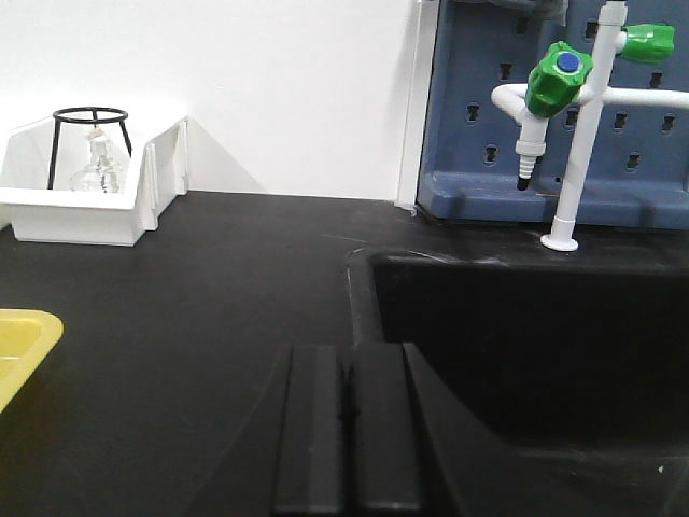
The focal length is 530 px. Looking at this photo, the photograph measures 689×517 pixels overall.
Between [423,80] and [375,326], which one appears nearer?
[375,326]

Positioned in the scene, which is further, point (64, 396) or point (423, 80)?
point (423, 80)

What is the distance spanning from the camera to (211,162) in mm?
785

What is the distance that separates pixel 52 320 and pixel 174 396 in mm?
113

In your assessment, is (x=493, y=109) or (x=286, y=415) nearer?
(x=286, y=415)

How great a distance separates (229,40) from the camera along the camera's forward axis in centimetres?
71.9

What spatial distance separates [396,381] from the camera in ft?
0.336

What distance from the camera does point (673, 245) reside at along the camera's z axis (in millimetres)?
705

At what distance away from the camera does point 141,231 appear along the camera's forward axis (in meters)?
0.620

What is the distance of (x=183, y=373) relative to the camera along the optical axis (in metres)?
0.405

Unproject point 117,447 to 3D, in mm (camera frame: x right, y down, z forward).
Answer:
(-142, 129, 334)

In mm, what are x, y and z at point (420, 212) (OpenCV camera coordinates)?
(107, -40, 759)

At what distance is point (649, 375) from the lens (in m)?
0.681

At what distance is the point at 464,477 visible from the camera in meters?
0.073

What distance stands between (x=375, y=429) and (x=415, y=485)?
0.013 metres

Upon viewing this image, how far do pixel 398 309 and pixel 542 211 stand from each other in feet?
0.793

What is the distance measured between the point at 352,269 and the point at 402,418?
489 mm

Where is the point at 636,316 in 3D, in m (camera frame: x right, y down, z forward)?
(0.351, 0.091, 0.648)

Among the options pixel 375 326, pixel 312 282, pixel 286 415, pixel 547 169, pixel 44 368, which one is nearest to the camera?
pixel 286 415

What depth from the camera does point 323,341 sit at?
1.489 feet

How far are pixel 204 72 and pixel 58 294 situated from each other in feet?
1.227

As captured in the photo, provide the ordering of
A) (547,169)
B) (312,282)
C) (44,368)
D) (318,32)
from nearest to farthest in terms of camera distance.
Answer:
(44,368)
(312,282)
(318,32)
(547,169)

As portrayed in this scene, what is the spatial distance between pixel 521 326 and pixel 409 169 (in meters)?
0.277
